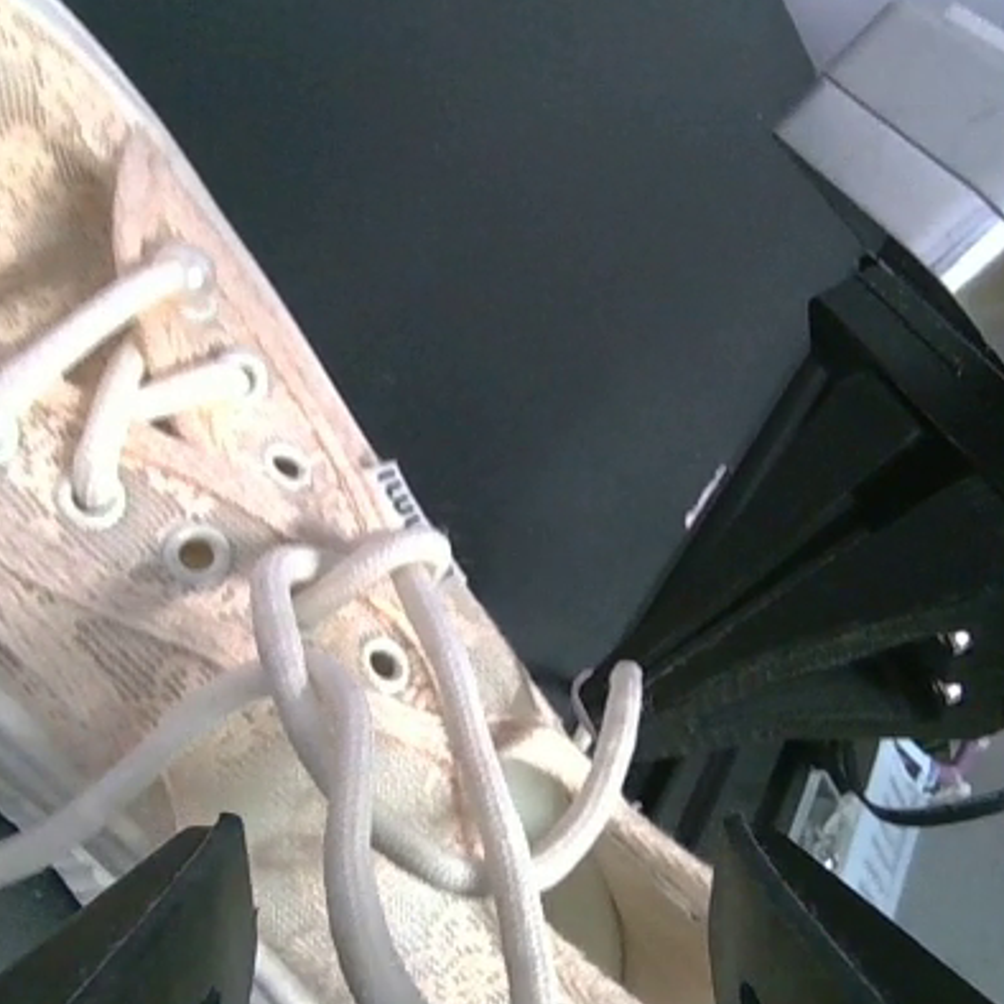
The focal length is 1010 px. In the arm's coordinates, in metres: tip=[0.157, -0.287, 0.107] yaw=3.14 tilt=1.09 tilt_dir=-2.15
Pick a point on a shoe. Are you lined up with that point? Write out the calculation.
Shoe: at (16, 465)
Spot straight below the gripper: (27, 901)
Gap right in the picture ≈ -0.033 m
Gap up in the picture ≈ 0.050 m
Picture right, in the arm's axes = (cos(yaw), sin(yaw)) = (cos(3.14), sin(3.14)) = (-1.000, 0.002)
Picture up, in the arm's axes = (-sin(yaw), cos(yaw)) = (-0.002, -1.000)
Move = gap right × picture right + gap up × picture up = -0.033 × (-1.000, 0.002) + 0.050 × (-0.002, -1.000) = (0.033, -0.050) m
Goal = tip + move = (0.157, -0.287) + (0.033, -0.050) = (0.190, -0.337) m
Length of the move = √(0.033² + (-0.050)²) = 0.060 m
Lined up (within 0.02 m)? 0.060 ≥ 0.02, so no
